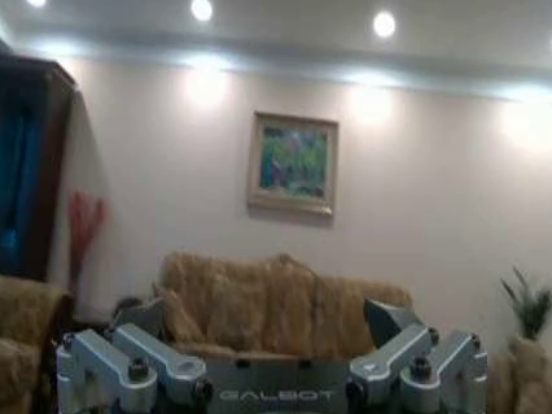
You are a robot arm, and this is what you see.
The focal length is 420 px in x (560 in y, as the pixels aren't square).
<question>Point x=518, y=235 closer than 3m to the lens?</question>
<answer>No.</answer>
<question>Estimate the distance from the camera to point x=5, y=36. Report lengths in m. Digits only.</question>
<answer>3.86</answer>
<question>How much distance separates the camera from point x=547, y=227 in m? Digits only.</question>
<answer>3.77</answer>
